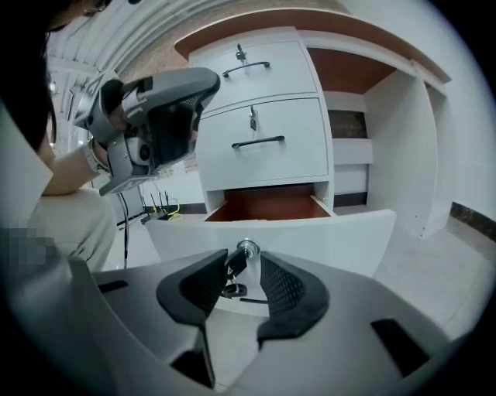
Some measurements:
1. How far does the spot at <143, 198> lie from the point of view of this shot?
108.3 cm.
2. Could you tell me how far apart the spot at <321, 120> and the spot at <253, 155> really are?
About 17.2 cm.
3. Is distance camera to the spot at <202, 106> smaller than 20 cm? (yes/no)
Yes
